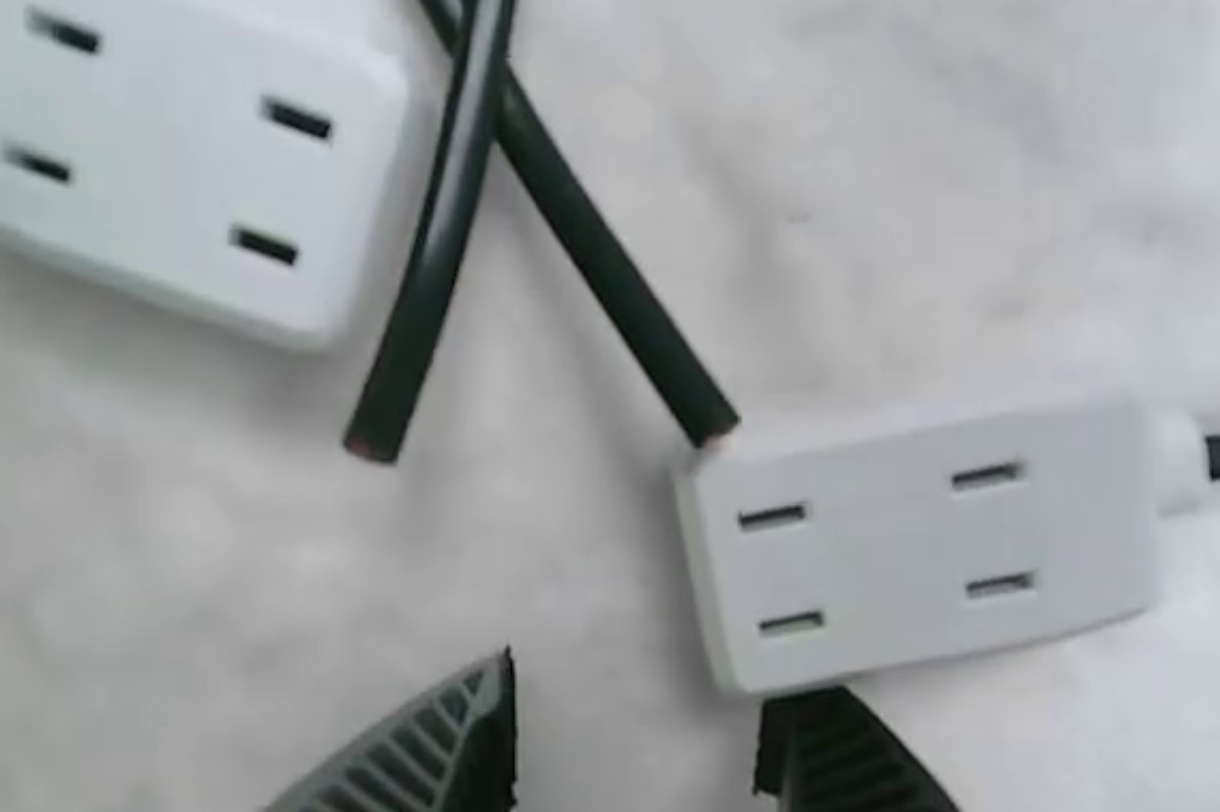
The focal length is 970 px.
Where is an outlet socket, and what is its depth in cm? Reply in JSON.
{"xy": [933, 534], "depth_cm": 10.3}
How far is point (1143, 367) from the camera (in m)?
0.107
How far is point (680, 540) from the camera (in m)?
0.115
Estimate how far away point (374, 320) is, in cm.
10.6
